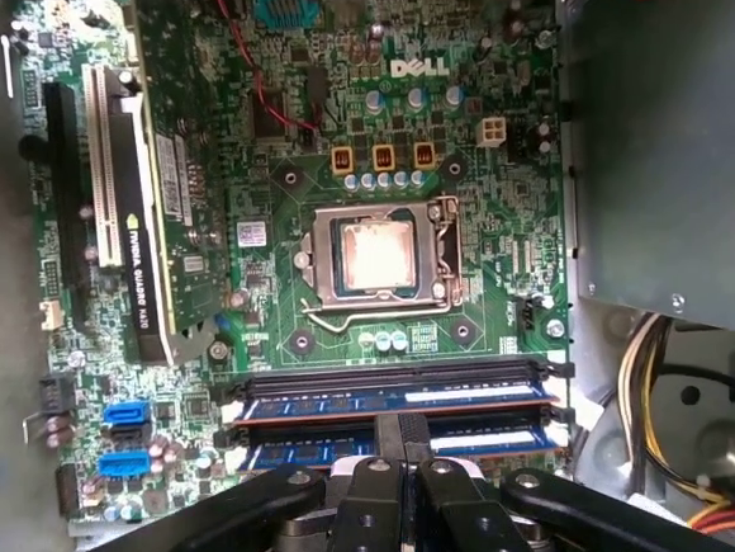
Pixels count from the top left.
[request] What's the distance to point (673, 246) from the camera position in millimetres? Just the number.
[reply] 170
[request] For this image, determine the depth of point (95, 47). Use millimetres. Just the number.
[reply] 222
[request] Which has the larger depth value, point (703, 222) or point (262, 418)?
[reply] point (262, 418)
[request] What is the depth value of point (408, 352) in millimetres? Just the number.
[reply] 235
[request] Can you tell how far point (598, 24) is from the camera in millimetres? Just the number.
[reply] 208
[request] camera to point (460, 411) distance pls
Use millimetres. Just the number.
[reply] 215
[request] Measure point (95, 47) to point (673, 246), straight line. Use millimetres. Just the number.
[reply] 250
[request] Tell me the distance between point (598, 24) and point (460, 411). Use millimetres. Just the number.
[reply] 172
